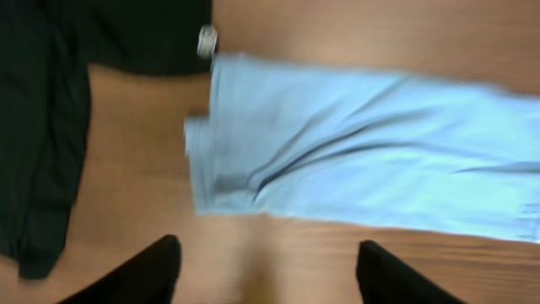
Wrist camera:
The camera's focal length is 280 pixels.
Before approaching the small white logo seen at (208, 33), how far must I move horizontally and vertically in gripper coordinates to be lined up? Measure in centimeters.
left 6.7cm, then up 5.8cm
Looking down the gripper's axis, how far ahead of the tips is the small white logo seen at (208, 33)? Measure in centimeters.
25.3cm
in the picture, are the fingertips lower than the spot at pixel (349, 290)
no
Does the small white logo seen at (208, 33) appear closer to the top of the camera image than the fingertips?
yes
